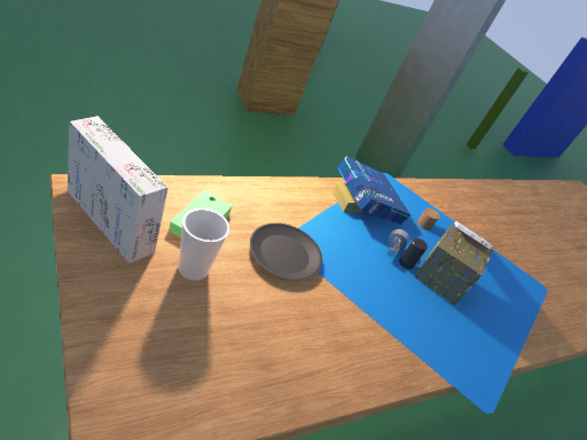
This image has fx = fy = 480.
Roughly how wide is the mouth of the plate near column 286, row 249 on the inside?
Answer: 127mm.
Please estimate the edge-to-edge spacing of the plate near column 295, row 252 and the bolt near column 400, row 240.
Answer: 141mm.
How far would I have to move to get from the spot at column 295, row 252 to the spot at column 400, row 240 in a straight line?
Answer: 226mm.
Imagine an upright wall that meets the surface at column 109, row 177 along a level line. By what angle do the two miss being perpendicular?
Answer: 90°.
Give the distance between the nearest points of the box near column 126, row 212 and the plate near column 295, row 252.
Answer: 156mm.
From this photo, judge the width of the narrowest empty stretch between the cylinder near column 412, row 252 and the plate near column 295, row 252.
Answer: 172mm.
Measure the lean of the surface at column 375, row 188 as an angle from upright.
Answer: 71°.
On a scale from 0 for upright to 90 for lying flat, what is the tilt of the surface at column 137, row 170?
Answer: 90°.
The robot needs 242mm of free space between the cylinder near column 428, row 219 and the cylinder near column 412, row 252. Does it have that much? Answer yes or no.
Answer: No.
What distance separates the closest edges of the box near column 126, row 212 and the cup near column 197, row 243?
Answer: 32mm.
